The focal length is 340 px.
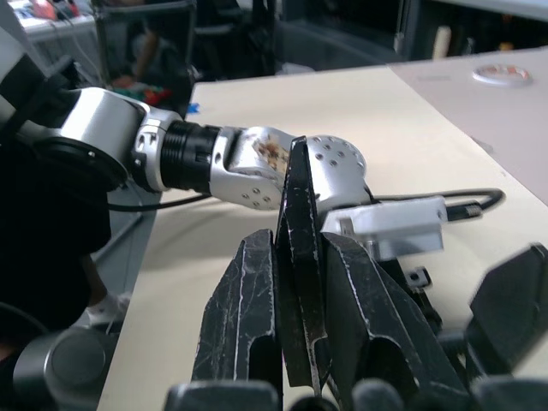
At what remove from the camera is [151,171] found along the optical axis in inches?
10.11

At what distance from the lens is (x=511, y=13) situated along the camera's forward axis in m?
0.90

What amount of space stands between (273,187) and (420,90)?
0.46 m

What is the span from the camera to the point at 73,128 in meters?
0.24

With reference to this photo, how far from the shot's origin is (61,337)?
0.36m

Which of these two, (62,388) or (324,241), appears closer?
(324,241)

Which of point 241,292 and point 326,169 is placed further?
point 326,169

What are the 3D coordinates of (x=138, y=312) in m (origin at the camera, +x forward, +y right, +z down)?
(0.257, -0.104, 0.085)

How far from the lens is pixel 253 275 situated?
2.76 inches

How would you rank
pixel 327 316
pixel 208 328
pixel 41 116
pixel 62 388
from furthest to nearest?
1. pixel 62 388
2. pixel 41 116
3. pixel 327 316
4. pixel 208 328

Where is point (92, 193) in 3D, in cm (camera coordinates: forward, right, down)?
(27.5, -14.9, -0.7)

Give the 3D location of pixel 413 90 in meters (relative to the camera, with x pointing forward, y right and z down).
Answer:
(0.583, 0.242, -0.193)

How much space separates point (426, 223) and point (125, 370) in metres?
0.21

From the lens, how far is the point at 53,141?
0.23m

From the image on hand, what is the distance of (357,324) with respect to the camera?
63 millimetres

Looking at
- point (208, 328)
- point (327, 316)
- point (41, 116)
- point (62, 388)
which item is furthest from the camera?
point (62, 388)

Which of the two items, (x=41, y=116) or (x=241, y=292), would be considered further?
(x=41, y=116)

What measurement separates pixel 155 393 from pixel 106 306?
3.001 ft

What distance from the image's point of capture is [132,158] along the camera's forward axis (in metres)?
0.26

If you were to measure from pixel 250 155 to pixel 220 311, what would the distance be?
0.20 m

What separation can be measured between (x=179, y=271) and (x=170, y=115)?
0.13 metres

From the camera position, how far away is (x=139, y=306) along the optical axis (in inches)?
10.30

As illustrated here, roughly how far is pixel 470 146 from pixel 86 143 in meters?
0.42
